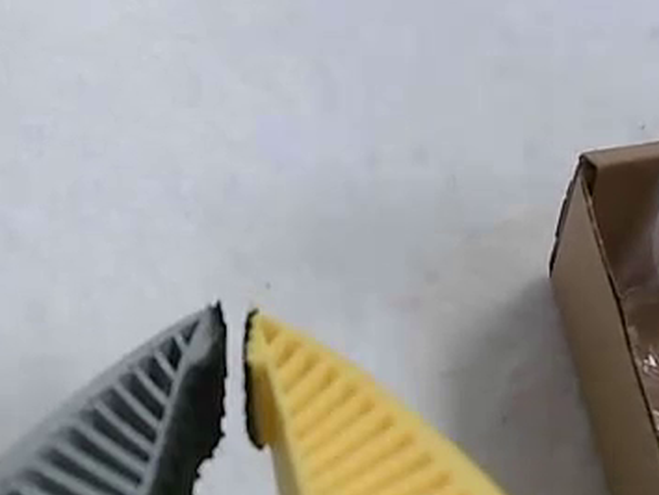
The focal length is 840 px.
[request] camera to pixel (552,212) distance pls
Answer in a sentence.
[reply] Its depth is about 242 mm.
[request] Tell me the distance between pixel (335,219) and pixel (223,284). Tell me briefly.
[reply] Best guess: 38 mm.
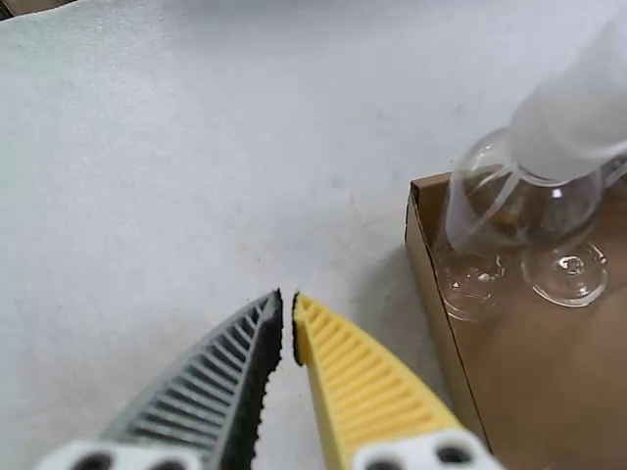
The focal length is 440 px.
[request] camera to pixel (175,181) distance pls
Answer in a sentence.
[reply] Its depth is about 279 mm.
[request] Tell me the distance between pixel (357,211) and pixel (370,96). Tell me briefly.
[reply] Best guess: 88 mm.
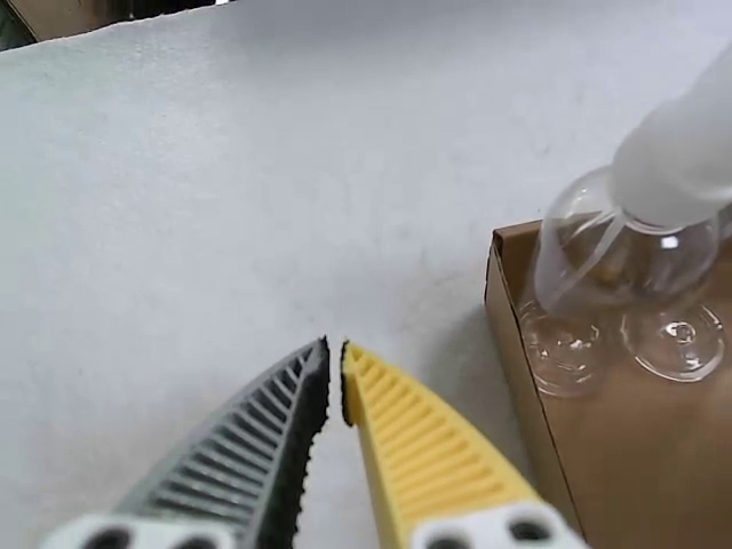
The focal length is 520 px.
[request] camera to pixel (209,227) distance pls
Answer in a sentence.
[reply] Its depth is about 285 mm.
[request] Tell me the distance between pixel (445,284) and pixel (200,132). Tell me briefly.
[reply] Best guess: 197 mm.
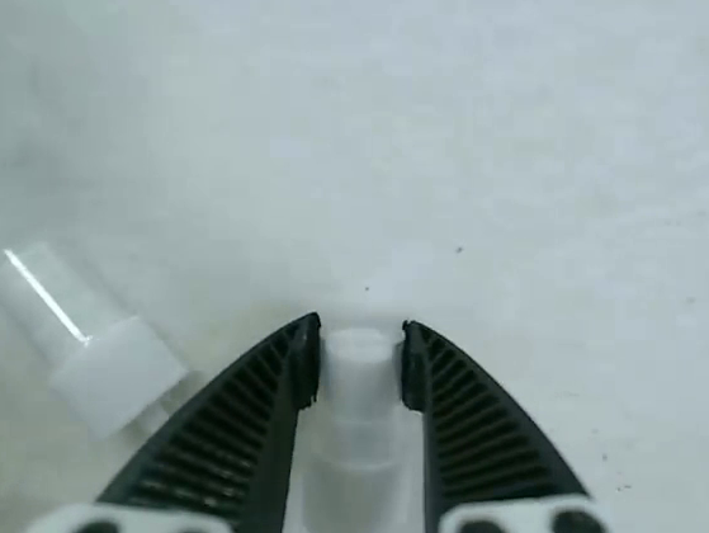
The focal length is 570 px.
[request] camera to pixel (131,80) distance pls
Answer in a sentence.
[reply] Its depth is about 143 mm.
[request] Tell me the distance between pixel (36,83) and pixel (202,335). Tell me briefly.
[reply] Best guess: 74 mm.
